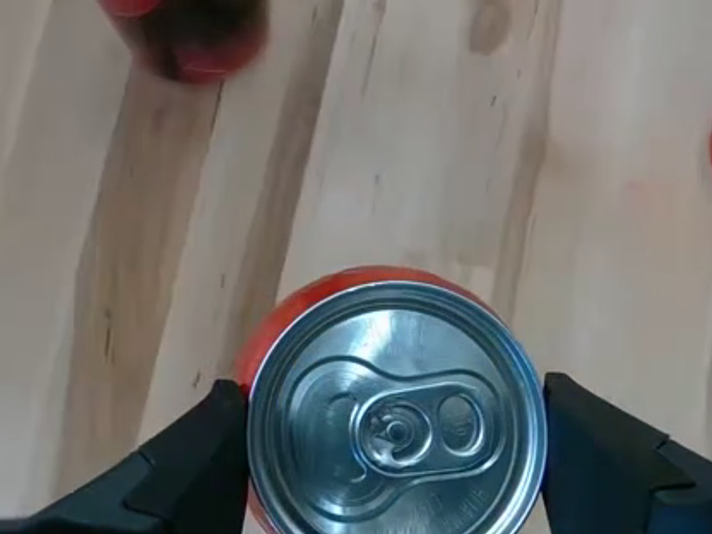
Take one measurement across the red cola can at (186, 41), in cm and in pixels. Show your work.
Real size ≈ 5.8 cm
Edge pixels: (127, 41), (264, 41)
Size in the image = 264 − 127 = 137 px
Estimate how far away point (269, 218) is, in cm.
24.1
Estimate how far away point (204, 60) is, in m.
0.223
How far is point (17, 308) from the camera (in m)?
0.241
